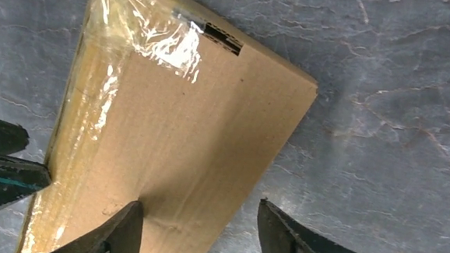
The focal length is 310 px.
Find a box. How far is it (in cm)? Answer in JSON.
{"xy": [179, 110], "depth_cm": 12.8}
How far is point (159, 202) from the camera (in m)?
0.147
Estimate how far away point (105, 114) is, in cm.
13.6
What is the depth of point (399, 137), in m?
0.153
